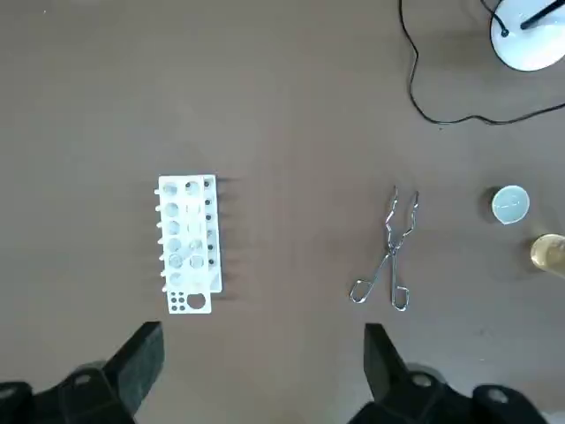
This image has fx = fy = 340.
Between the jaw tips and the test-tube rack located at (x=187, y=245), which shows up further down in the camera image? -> The jaw tips.
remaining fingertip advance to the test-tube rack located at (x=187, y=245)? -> Approximately 15 inches.
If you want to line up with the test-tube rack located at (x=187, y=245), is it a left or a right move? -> Left.
